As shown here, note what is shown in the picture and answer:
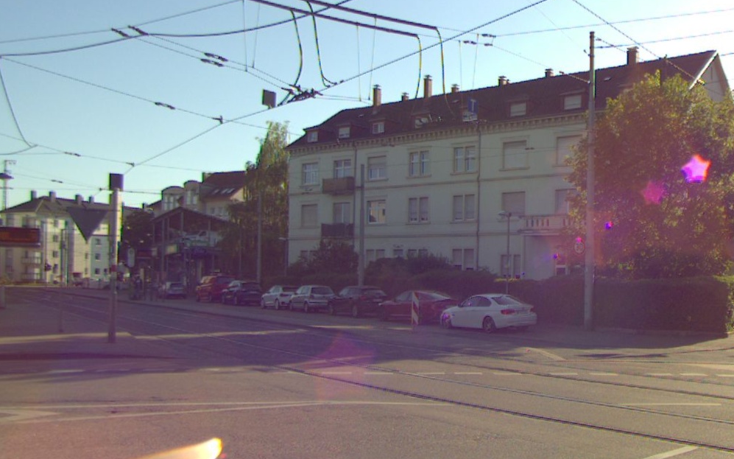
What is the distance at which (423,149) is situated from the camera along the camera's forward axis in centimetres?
5744

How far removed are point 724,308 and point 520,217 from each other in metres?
26.0

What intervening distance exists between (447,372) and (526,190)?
40024 millimetres

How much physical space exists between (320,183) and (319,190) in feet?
4.49

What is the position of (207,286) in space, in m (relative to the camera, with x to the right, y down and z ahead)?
(-11.40, 4.08, 56.17)

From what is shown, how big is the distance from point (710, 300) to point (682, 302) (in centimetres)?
96

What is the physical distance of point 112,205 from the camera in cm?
1837

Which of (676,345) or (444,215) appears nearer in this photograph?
(676,345)

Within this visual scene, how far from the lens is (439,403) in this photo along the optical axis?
30.4 ft

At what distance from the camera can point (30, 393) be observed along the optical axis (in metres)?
9.73

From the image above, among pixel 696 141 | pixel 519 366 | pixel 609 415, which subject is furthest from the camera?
pixel 696 141

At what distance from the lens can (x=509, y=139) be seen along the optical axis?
51.9 m

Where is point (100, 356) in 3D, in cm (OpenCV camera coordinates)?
(-502, 236, 1490)

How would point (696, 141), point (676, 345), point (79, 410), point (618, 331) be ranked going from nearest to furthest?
point (79, 410)
point (676, 345)
point (618, 331)
point (696, 141)

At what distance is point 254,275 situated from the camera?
56651 millimetres

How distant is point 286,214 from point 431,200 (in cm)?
1633

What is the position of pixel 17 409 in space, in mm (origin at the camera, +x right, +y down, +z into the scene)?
(-3844, 1950, 8815)

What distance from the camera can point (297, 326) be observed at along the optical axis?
2465cm

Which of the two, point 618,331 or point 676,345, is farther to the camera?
point 618,331

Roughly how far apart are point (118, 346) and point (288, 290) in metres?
27.7

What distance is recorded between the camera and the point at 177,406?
9.01 m

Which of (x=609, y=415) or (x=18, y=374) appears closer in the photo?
(x=609, y=415)

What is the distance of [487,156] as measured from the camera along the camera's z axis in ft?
174
